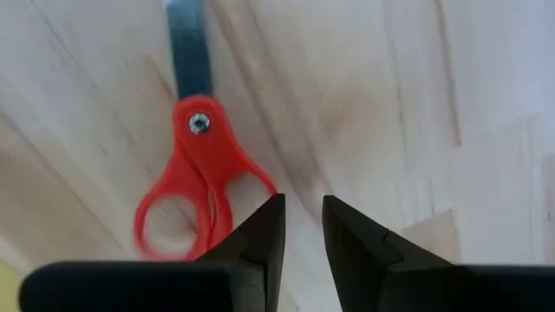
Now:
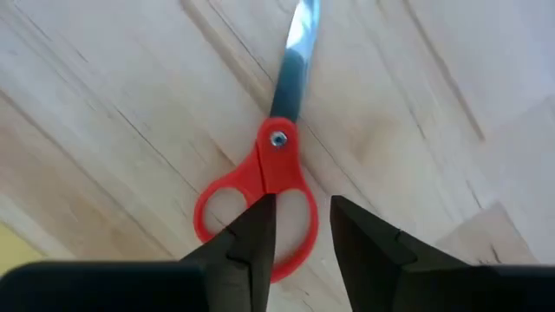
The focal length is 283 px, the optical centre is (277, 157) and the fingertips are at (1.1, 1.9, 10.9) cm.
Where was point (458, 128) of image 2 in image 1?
[439, 126]
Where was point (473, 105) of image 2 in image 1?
[461, 104]
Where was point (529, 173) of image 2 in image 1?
[488, 187]
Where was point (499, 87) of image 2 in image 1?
[493, 91]
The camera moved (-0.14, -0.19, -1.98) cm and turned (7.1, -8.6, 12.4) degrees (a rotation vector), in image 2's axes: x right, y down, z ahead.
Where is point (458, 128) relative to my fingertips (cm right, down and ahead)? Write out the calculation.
Same point in image 1: (439, 126)
Lens distortion: small
With the camera's turn undone = (439, 126) rotated by (-7.1, 8.6, -12.4) degrees = (490, 118)
Disparity in x = 490 - 458 = 32 px
Pixels from centre = 490 - 277 = 213 px
Depth = (focal length * move right - pixels from centre * move ahead) / disparity = (283 * (-0.14) - 213 * (-1.98)) / 32 = (-39.62 - (-421.74)) / 32 = 382.12 / 32 = 11.9 cm
Right of the camera = (x - centre x) * depth / focal length = (458 - 277) * 11.9 / 283 = 7.6 cm
Down from the camera = (y - centre y) * depth / focal length = (128 - 157) * 11.9 / 283 = -1.2 cm
Offset = (right, down, depth) - fingertips = (7.6, -1.2, 11.9) - (1.1, 1.9, 10.9) = (6.5, -3.1, 1.0) cm
Between the fingers? no
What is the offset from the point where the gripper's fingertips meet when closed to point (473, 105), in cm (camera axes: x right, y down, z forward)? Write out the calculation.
Same point in image 1: (461, 104)
Lens distortion: small
With the camera's turn undone = (461, 104) rotated by (-7.1, 8.6, -12.4) degrees = (508, 89)
Disparity in x = 508 - 473 = 35 px
Pixels from centre = 508 - 277 = 231 px
Depth = (focal length * move right - pixels from centre * move ahead) / disparity = (283 * (-0.14) - 231 * (-1.98)) / 35 = (-39.62 - (-457.38)) / 35 = 417.76 / 35 = 11.9 cm
Right of the camera = (x - centre x) * depth / focal length = (473 - 277) * 11.9 / 283 = 8.2 cm
Down from the camera = (y - centre y) * depth / focal length = (105 - 157) * 11.9 / 283 = -2.2 cm
Offset = (right, down, depth) - fingertips = (8.2, -2.2, 11.9) - (1.1, 1.9, 10.9) = (7.1, -4.1, 1.0) cm
Between the fingers? no
